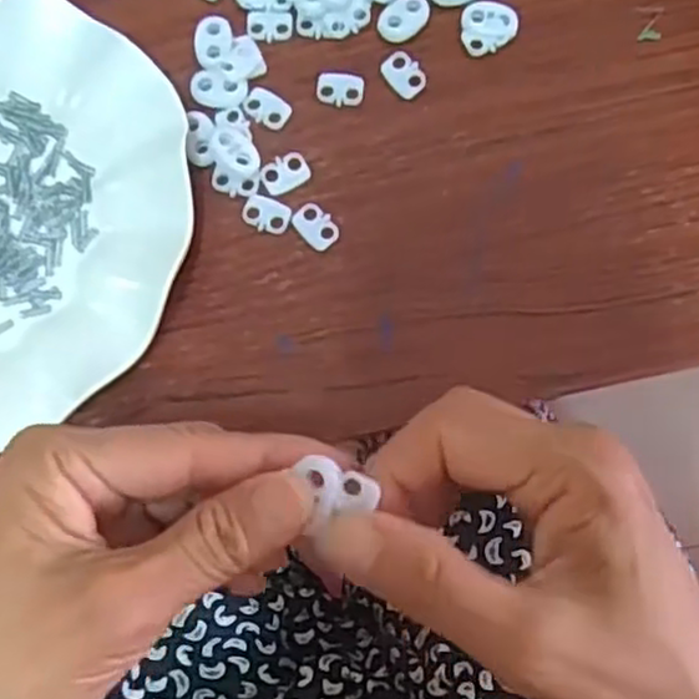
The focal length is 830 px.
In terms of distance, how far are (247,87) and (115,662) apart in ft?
0.77

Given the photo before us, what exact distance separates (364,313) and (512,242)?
0.213 ft

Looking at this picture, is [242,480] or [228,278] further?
[228,278]

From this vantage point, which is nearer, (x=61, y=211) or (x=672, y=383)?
(x=61, y=211)

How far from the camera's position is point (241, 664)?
16.54 inches

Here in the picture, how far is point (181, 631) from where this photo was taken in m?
0.41

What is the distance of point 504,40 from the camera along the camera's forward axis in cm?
34.4

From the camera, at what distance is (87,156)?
0.34m

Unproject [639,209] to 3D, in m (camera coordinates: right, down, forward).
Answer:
(0.115, -0.055, 0.329)

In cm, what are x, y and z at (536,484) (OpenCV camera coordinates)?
(4.9, 3.6, 21.8)

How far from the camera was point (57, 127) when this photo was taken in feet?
1.12

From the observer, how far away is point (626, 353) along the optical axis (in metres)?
0.31

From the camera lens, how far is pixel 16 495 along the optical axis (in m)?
0.21

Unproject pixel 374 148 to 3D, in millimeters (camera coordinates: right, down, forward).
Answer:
(10, -81, 340)

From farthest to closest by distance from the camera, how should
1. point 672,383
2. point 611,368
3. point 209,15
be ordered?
1. point 672,383
2. point 209,15
3. point 611,368

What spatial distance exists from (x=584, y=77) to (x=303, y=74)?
11.4 cm

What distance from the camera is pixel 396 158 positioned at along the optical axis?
0.34 meters

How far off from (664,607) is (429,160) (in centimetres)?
19.6

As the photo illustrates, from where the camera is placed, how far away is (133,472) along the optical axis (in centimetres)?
22.2

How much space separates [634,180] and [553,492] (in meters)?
0.17

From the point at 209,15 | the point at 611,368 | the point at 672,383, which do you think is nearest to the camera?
the point at 611,368

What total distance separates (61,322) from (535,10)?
0.23 meters

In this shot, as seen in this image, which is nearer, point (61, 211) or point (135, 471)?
point (135, 471)
